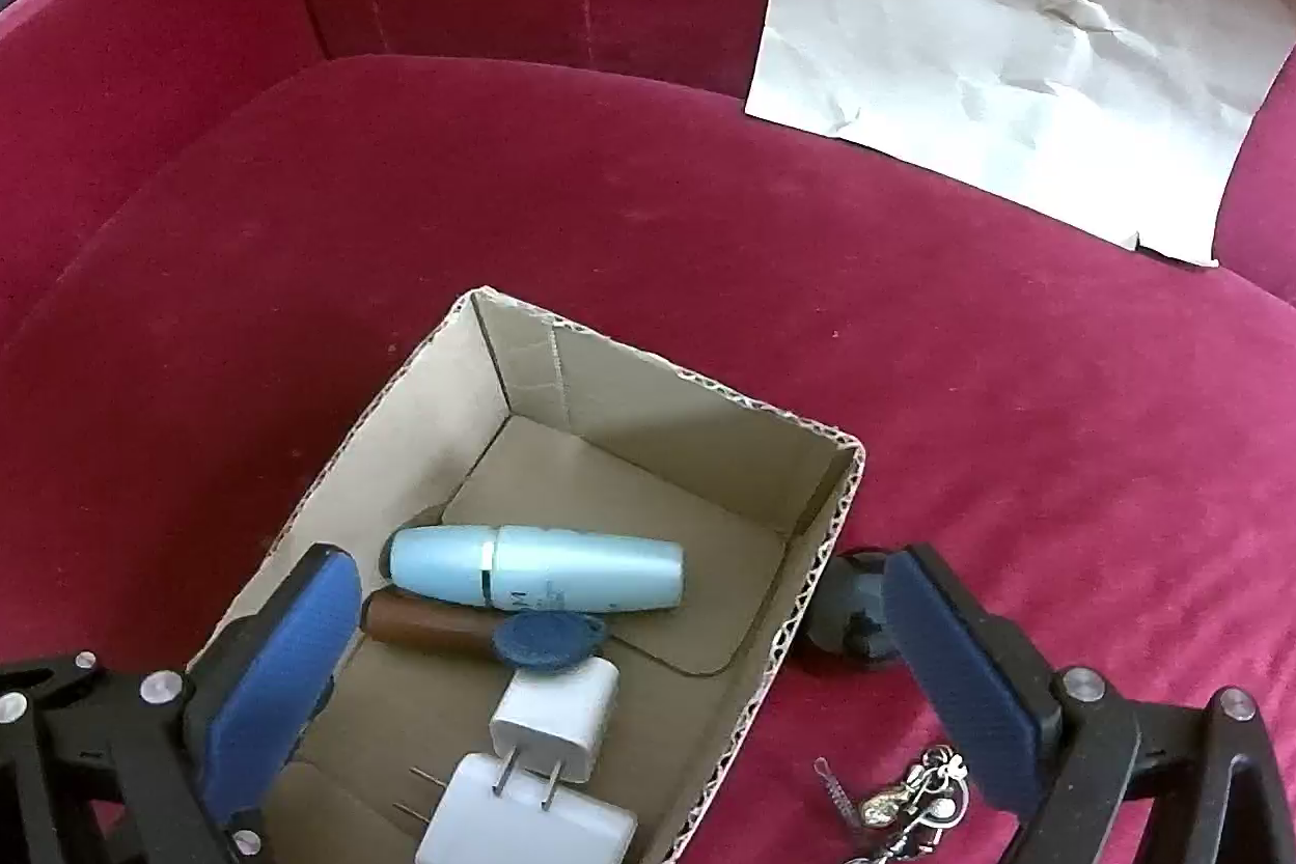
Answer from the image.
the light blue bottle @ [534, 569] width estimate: 25 mm.
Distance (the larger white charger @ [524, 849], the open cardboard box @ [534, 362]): 142 mm.
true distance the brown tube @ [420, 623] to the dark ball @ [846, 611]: 123 mm.
